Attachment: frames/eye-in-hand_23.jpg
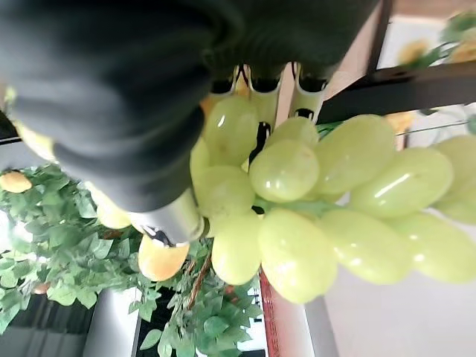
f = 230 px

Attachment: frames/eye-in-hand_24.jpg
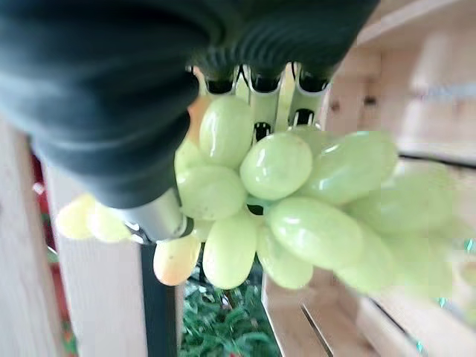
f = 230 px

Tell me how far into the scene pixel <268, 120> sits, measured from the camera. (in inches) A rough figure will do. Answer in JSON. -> {"answer_in": 5}
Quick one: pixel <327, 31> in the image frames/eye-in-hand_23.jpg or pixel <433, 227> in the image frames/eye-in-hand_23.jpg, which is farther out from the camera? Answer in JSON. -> {"answer": "pixel <433, 227> in the image frames/eye-in-hand_23.jpg"}
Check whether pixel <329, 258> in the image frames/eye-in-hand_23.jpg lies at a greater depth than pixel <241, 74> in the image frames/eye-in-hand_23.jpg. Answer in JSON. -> {"answer": false}
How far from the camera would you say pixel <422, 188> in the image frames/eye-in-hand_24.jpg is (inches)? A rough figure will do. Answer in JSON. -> {"answer_in": 3}
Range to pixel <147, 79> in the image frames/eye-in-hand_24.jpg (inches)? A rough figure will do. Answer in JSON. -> {"answer_in": 2}
